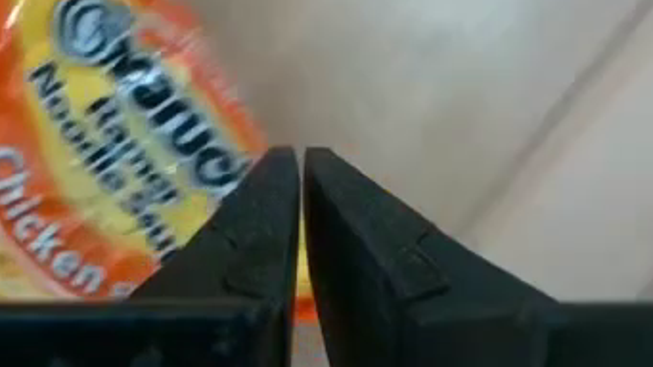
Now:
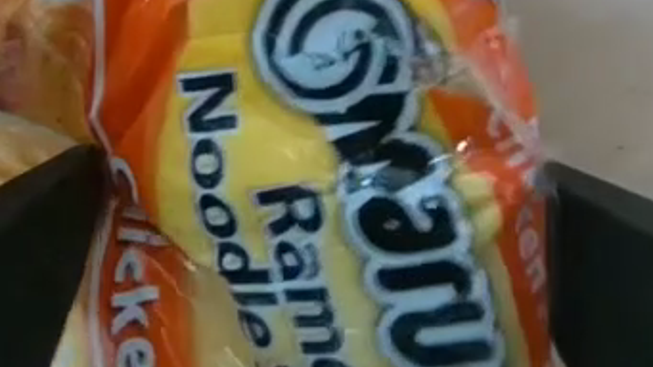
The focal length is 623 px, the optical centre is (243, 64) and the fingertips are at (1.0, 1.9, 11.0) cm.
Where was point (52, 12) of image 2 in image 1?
out of view
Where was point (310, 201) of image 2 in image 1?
[109, 102]
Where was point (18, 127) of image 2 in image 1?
out of view
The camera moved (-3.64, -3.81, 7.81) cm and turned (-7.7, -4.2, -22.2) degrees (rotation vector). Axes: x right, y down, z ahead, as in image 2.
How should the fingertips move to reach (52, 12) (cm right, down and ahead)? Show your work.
Same point in image 1: out of view, so can't triangulate
Estimated depth ≈ 9.5 cm
Right of the camera = (x − centre x) × depth ÷ focal length = (52 − 243) × 9.5 ÷ 623 = -2.9 cm
Down from the camera = (y − centre y) × depth ÷ focal length = (12 − 64) × 9.5 ÷ 623 = -0.8 cm
Offset = (right, down, depth) − fingertips = (-2.9, -0.8, 9.5) − (1.0, 1.9, 11.0) = (-3.9, -2.7, -1.5) cm
Would closing now pinch that exact spot? no
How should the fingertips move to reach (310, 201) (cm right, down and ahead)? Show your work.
Same point in image 1: (109, 102)
Lens distortion: small
Without the rotation = (109, 102) rotated by (7.7, 4.2, 22.2) degrees = (166, -24)
Disparity in y = -24 − 201 = -225 px
Pixels from centre = -24 − 64 = -88 px
Depth = (focal length × move down − pixels from centre × move ahead) ÷ disparity = (623 × (-3.81) − (-88) × 7.81) ÷ (-225) = (-2373.63 − (-687.28)) ÷ (-225) = -1686.35 ÷ (-225) = 7.5 cm
Right of the camera = (x − centre x) × depth ÷ focal length = (310 − 243) × 7.5 ÷ 623 = 0.8 cm
Down from the camera = (y − centre y) × depth ÷ focal length = (201 − 64) × 7.5 ÷ 623 = 1.6 cm
Offset = (right, down, depth) − fingertips = (0.8, 1.6, 7.5) − (1.0, 1.9, 11.0) = (-0.2, -0.3, -3.5) cm
Would closing now pinch that exact spot? maybe
